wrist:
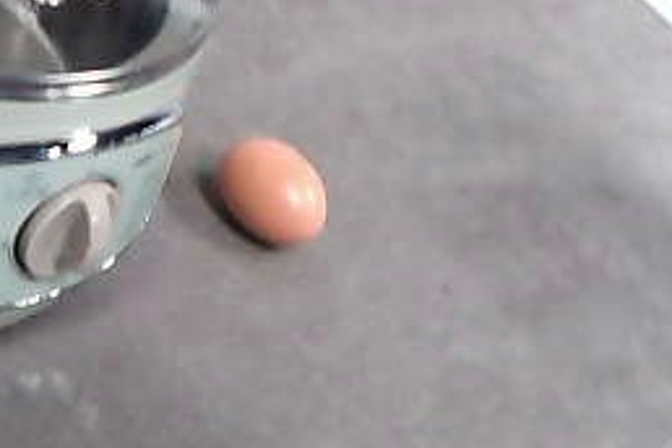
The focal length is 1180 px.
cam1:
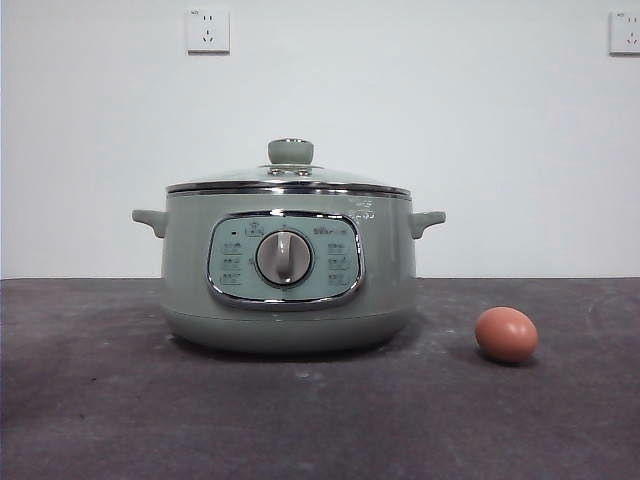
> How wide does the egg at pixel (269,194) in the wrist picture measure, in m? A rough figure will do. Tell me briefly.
I'd put it at 0.06 meters.
